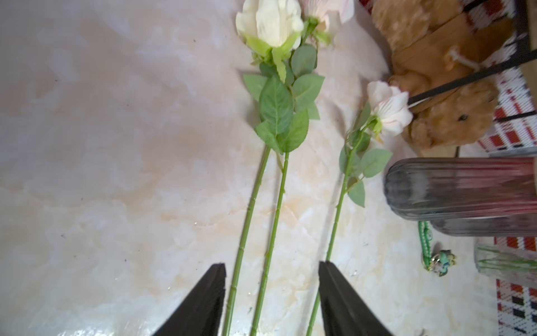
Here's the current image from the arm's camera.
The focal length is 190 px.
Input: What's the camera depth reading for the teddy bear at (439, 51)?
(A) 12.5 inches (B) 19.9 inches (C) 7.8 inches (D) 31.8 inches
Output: A
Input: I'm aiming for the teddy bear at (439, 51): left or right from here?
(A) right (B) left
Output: A
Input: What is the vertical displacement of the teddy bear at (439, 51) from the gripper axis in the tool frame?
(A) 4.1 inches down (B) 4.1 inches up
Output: B
